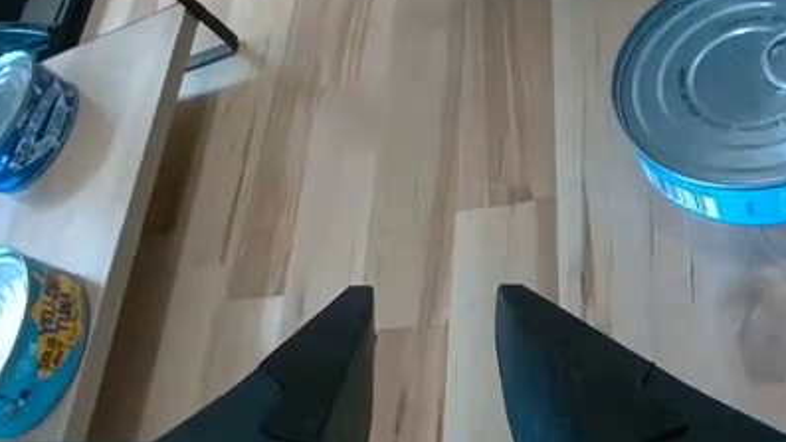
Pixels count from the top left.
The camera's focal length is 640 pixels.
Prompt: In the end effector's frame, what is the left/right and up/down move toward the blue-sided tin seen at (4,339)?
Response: The sideways and vertical offset from the gripper's axis to the blue-sided tin seen at (4,339) is 17.6 centimeters to the left and 9.4 centimeters down.

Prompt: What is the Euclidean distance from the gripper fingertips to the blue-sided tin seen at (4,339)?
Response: roughly 24.6 centimeters

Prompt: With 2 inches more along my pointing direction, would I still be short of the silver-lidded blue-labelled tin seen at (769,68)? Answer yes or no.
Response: Yes.

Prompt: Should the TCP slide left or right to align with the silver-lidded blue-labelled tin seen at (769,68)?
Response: I'd say right.

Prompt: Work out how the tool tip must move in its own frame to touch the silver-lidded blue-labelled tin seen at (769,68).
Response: Move 11.0 centimeters to the right, 2.8 centimeters up and 10.6 centimeters forward.

